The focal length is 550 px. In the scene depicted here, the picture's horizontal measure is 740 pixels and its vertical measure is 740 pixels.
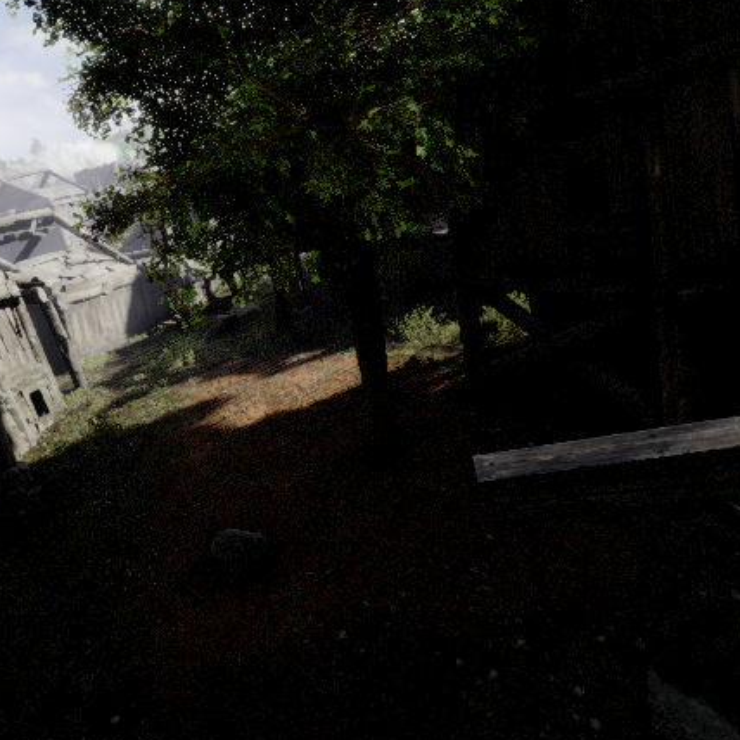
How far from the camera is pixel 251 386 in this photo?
655 inches

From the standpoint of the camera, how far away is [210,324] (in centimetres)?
2438

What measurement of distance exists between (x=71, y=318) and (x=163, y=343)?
379cm

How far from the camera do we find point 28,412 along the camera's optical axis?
15445 millimetres

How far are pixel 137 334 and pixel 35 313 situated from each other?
4.61m

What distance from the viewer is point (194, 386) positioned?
17.5m

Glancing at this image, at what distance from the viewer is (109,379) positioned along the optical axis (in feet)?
64.0

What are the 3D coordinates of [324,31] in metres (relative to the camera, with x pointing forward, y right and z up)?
(4.65, -0.40, 3.04)

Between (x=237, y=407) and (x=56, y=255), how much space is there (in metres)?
13.9

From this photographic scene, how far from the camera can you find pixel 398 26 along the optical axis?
4.96m

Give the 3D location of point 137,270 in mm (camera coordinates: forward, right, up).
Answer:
(25088, -11149, 4753)

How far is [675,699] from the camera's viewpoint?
6.15 m

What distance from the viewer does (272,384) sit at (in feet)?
54.0

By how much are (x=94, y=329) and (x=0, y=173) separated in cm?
5311

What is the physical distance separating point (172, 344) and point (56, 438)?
6665mm

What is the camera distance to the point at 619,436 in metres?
2.16

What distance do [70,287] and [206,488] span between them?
14.4m

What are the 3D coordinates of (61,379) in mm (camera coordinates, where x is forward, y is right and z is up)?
(20133, -11811, -382)
